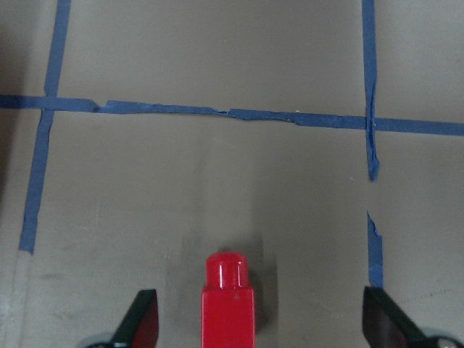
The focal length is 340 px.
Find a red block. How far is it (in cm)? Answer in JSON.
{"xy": [228, 295], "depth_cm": 20.1}
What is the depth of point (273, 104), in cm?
25.5
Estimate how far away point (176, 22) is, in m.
0.263
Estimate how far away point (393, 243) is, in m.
0.242
